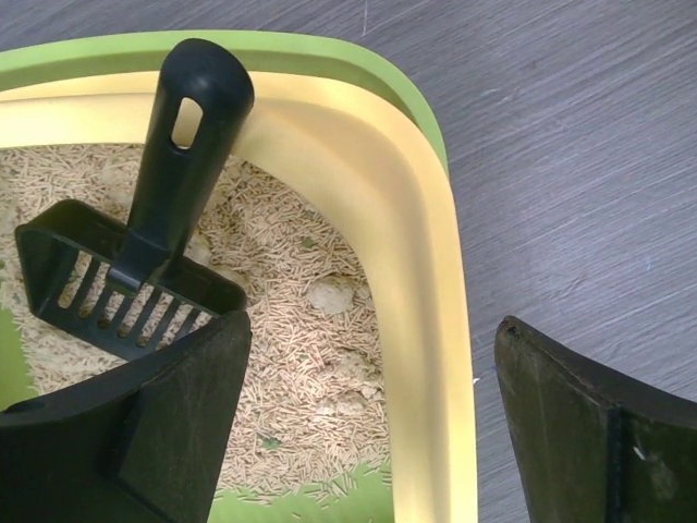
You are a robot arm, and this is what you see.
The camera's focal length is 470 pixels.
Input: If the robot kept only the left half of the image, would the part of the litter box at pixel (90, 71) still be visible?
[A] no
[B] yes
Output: [B]
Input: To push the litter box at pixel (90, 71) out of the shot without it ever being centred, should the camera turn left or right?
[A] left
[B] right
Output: [B]
